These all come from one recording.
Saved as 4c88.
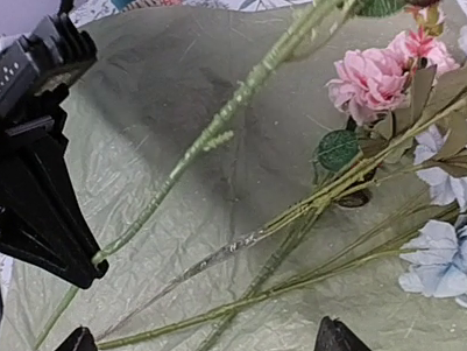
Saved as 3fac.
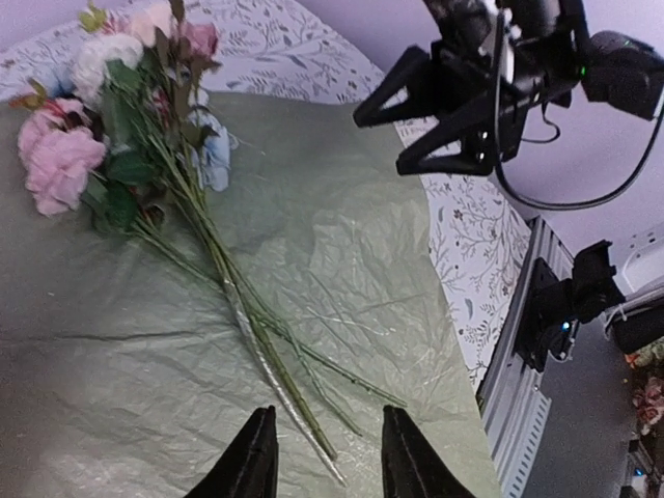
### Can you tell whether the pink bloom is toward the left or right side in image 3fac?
left

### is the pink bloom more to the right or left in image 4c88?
right

